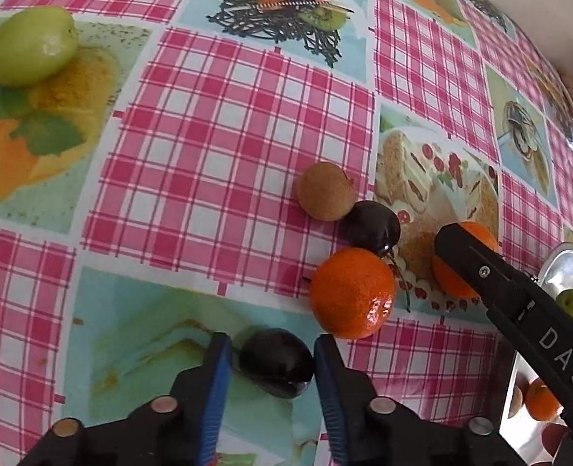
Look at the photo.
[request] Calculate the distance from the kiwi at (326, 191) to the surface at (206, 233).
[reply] 0.051 m.
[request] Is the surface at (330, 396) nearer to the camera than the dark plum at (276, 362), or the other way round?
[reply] The surface at (330, 396).
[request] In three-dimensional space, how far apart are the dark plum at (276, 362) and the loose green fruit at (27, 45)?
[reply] 0.162 m.
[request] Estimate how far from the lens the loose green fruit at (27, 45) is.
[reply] 0.088 m.
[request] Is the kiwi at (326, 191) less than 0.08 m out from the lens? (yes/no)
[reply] No.
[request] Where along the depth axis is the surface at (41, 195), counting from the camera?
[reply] 0.108 m.
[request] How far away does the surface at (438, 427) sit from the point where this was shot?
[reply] 0.069 m.
